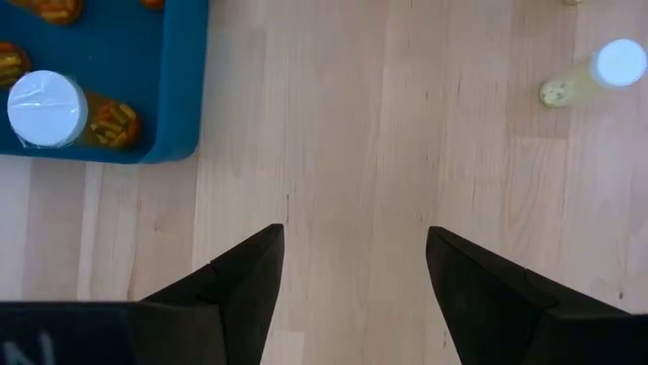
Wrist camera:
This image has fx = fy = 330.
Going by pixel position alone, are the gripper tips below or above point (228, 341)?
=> The gripper tips appear above point (228, 341) in the frame.
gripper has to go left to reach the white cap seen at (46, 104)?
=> Yes.
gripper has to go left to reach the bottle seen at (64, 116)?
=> Yes.
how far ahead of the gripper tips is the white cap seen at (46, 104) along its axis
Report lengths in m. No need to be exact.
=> Around 0.10 meters forward.
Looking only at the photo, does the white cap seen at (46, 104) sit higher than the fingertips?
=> Yes.
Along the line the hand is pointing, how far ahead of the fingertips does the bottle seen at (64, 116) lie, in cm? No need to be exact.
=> Approximately 10 centimeters.
